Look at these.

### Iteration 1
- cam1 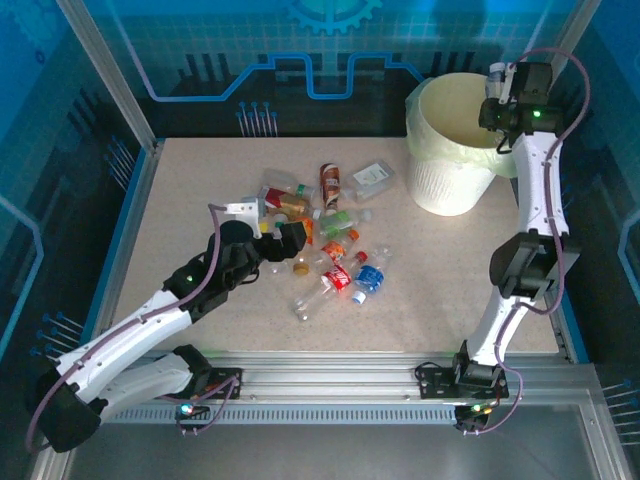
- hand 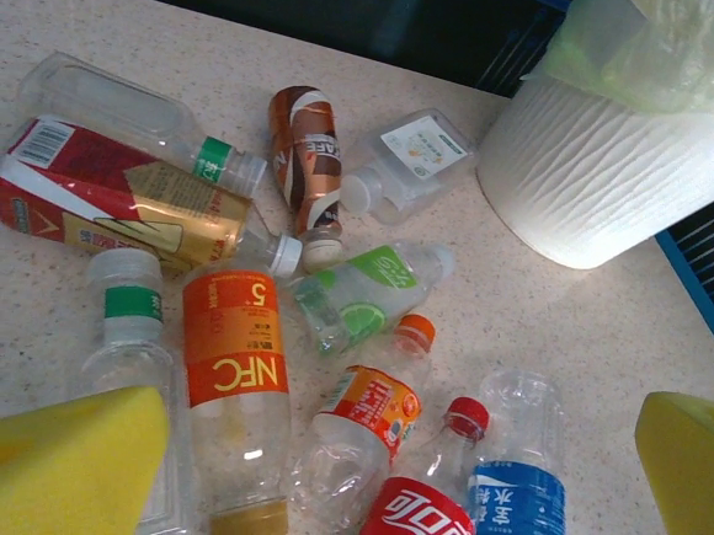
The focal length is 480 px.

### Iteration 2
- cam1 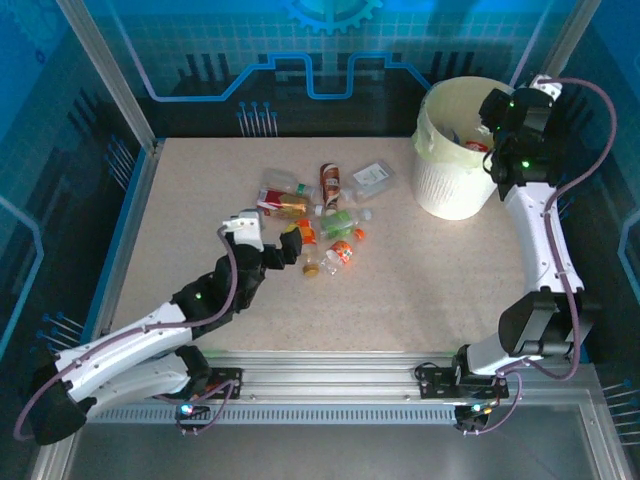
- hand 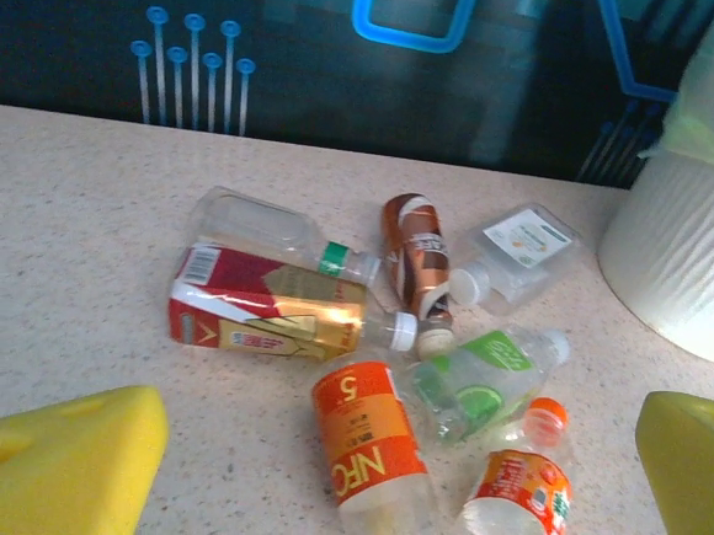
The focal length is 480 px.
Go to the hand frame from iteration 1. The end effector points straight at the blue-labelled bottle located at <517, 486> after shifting three inches right and eight inches down.
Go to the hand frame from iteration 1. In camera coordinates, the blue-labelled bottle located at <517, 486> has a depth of twelve inches.
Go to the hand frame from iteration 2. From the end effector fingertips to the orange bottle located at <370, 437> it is eight inches.
